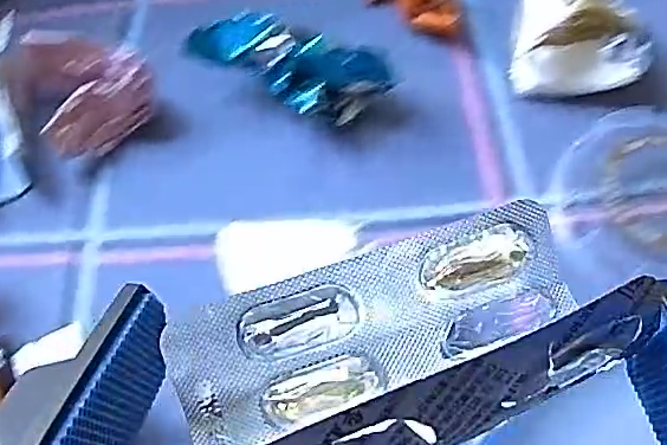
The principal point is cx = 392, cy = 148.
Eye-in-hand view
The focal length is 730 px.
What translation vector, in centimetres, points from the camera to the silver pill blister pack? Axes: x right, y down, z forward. [-0.2, 4.0, 11.6]
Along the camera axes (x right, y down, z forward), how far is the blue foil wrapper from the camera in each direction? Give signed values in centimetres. [-3.7, -2.2, 30.1]
